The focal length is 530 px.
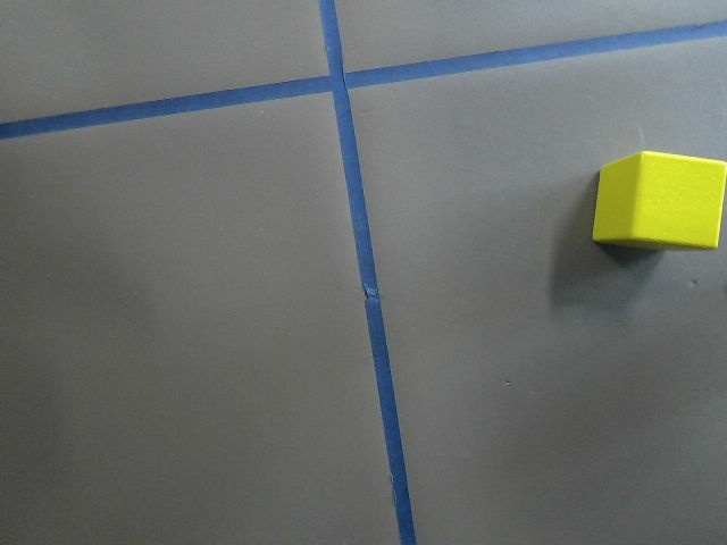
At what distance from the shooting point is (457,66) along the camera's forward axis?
33.3cm

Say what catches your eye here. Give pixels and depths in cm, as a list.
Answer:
- yellow block (660, 201): 29.0 cm

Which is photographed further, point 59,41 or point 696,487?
point 696,487

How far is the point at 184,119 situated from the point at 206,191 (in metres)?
0.046

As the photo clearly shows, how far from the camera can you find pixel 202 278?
1.091ft

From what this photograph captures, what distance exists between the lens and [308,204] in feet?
1.093

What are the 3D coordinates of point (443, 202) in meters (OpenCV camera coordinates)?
(0.051, -0.046, 0.336)

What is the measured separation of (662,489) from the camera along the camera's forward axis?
347 mm

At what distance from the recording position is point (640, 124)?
0.338 meters

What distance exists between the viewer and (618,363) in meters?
0.343

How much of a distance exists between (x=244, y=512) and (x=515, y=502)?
0.175 metres

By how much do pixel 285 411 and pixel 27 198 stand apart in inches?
8.22

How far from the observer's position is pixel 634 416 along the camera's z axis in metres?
0.345

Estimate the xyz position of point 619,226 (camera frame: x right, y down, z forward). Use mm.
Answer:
(145, -28, 299)

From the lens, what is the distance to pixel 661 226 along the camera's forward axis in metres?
0.291

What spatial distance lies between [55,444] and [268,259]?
0.179m
